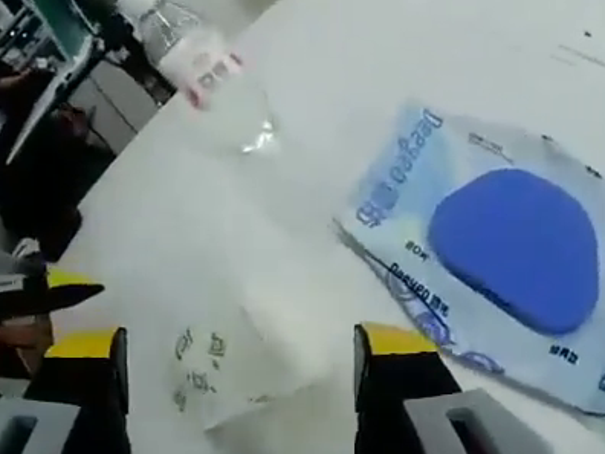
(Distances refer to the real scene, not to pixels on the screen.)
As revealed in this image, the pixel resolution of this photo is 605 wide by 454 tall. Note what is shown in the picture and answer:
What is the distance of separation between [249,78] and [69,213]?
14.13 inches

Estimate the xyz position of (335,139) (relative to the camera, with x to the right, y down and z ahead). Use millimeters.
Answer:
(28, -68, 251)

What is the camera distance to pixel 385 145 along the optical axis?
192 mm

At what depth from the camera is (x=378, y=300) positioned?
0.178 metres

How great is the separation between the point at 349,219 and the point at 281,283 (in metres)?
0.061

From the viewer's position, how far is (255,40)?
0.413 meters

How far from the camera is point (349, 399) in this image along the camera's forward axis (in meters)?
0.157

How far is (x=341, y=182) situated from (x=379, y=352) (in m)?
0.148

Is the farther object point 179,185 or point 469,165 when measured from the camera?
point 179,185

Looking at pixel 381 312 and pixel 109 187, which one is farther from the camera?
pixel 109 187

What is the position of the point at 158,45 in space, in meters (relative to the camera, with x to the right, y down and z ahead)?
(-0.099, -0.131, 0.188)

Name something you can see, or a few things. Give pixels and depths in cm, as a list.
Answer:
- packet [507, 245]: 14.5 cm
- cup [232, 375]: 13.4 cm
- bottle [194, 61]: 20.1 cm

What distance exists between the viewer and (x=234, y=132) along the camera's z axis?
265mm

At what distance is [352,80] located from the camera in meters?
0.276

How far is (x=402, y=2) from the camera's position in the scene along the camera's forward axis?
0.303 meters

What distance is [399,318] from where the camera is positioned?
16.8 centimetres

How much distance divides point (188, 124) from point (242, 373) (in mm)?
329
